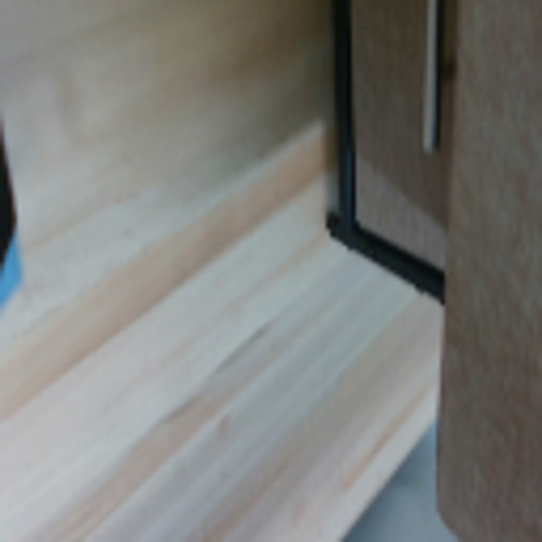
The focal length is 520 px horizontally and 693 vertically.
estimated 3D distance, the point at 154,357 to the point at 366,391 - 30.9 centimeters
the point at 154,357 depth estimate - 41.8 centimeters
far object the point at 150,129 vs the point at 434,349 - the point at 434,349
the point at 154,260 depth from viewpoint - 39.9 centimeters
